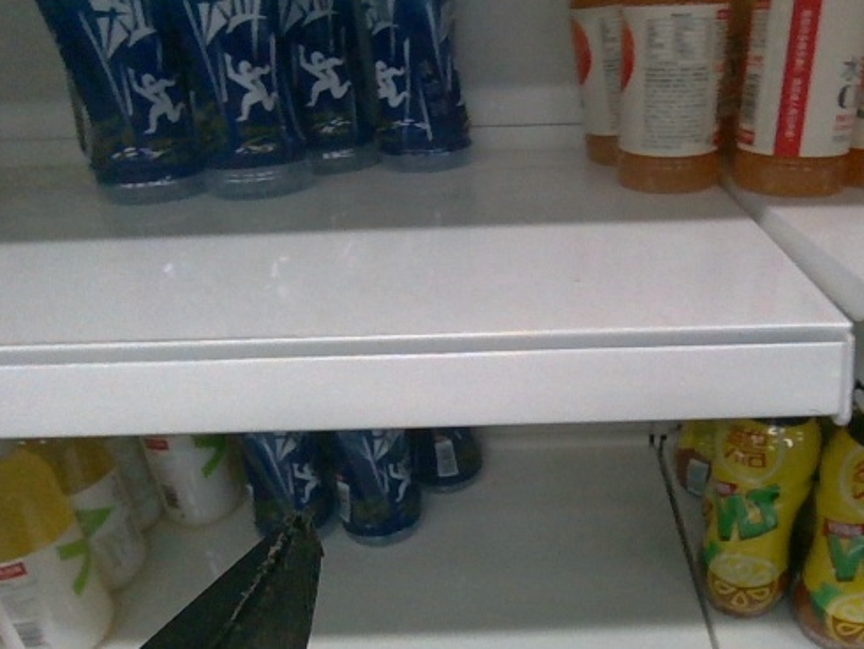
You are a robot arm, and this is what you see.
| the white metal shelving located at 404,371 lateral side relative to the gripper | left |
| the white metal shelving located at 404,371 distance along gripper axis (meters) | 0.16 |
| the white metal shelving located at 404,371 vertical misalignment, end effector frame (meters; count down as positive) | 0.06 |
